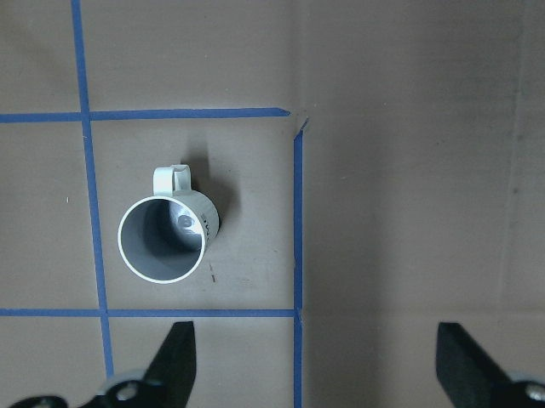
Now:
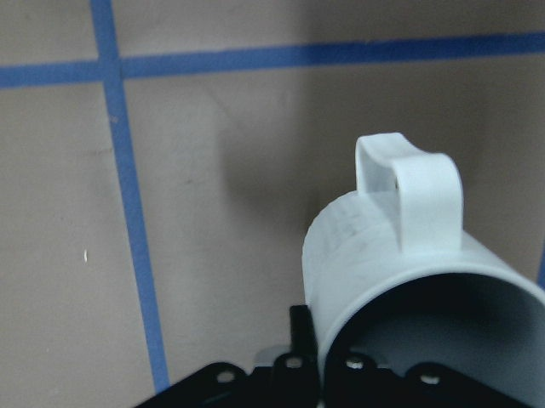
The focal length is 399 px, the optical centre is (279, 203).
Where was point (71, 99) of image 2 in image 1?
[68, 127]
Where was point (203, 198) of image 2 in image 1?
[122, 174]
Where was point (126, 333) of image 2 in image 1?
[83, 243]
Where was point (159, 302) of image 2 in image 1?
[100, 227]
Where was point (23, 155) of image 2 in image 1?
[45, 150]
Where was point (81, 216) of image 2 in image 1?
[67, 180]
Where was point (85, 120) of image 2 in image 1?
[73, 136]
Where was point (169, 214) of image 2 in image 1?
[106, 181]
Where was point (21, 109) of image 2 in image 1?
[46, 130]
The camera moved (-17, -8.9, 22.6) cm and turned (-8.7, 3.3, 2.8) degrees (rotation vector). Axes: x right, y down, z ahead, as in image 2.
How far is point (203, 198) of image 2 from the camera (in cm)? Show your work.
Match in image 1: (122, 174)
Lens distortion: small
With the camera's turn undone = (122, 174) rotated by (8.7, -3.3, -2.8) degrees = (88, 119)
Shift in x = 88 - 203 = -115 px
Pixels from centre = 88 - 279 = -191 px
Depth = (focal length · move right - pixels from centre · move ahead) / shift = (399 · (-17) - (-191) · 22.6) / (-115) = (-6783 - (-4316.6)) / (-115) = -2466.4 / (-115) = 21.4 cm
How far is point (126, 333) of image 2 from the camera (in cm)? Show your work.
Match in image 1: (83, 243)
Lens distortion: small
With the camera's turn undone = (83, 243) rotated by (8.7, -3.3, -2.8) degrees = (56, 193)
Shift in y = 193 - 333 = -140 px
Pixels from centre = 193 - 203 = -10 px
Depth = (focal length · move down - pixels from centre · move ahead) / shift = (399 · (-8.9) - (-10) · 22.6) / (-140) = (-3551.1 - (-226)) / (-140) = -3325.1 / (-140) = 23.8 cm
